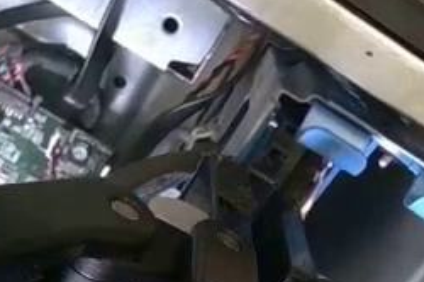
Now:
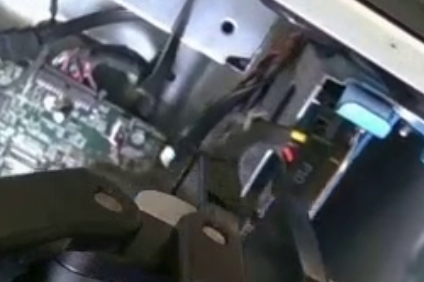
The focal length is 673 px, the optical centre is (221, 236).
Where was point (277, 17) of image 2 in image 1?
[227, 15]
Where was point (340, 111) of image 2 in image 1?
[302, 139]
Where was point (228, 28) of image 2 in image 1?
[171, 25]
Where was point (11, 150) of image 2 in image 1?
out of view
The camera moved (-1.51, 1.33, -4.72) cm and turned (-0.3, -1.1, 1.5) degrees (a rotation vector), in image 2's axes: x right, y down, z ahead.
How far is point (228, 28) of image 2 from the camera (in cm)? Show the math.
Same point in image 1: (171, 25)
Lens distortion: small
With the camera's turn undone = (171, 25) rotated by (0.3, 1.1, -1.5) degrees = (178, 23)
Parallax in x = 178 - 228 = -50 px
Pixels from centre = 178 - 221 = -43 px
Depth = (focal length · move right - pixels from centre · move ahead) / parallax = (673 · (-1.51) - (-43) · (-4.72)) / (-50) = (-1016.23 - 202.96) / (-50) = -1219.19 / (-50) = 24.4 cm
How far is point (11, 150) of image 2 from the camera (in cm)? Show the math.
Same point in image 1: out of view, so can't triangulate
Estimated depth ≈ 35.0 cm
